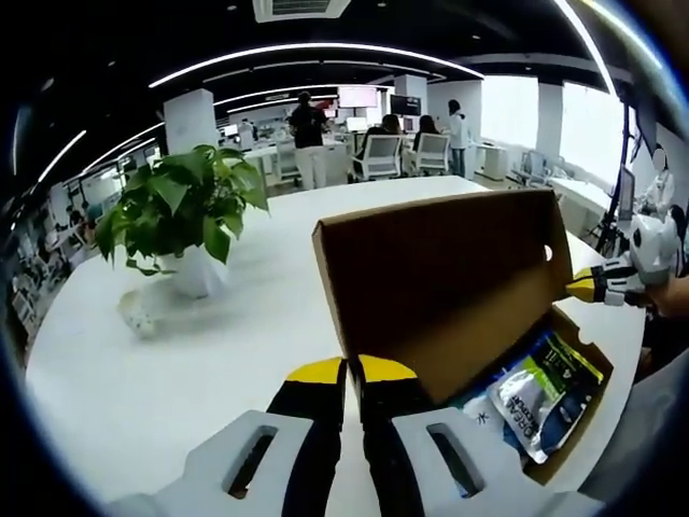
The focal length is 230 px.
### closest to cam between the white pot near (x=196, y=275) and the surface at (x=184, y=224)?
surface at (x=184, y=224)

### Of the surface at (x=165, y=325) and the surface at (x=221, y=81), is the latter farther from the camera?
Yes.

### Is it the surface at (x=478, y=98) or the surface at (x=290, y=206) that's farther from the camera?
surface at (x=478, y=98)

